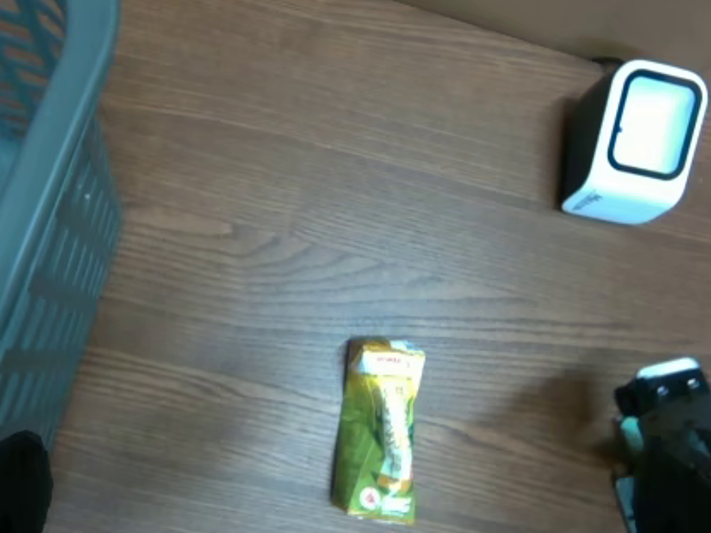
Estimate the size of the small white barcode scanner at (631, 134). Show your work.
Real size ≈ 13.7 cm
Edges: (610, 220), (650, 61)
Size in pixels = √((650 − 610)² + (220 − 61)²) = 164 px
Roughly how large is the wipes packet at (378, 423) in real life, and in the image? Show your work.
Real size ≈ 12.9 cm
Edges: (372, 518), (384, 341)
Size in pixels = √((384 − 372)² + (518 − 341)²) = 177 px
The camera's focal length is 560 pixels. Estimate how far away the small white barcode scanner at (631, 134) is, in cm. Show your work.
Depth = focal length × real size ÷ size in pixels = 560 × 13.7 ÷ 164 = 46.8 cm
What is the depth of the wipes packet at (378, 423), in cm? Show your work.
Depth = focal length × real size ÷ size in pixels = 560 × 12.9 ÷ 177 = 40.8 cm
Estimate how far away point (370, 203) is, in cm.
49.6
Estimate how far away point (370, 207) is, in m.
0.495
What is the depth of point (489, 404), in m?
0.481
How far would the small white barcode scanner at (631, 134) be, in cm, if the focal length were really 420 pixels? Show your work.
Depth = focal length × real size ÷ size in pixels = 420 × 13.7 ÷ 164 = 35.1 cm
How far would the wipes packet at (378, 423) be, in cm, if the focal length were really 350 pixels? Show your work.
Depth = focal length × real size ÷ size in pixels = 350 × 12.9 ÷ 177 = 25.5 cm
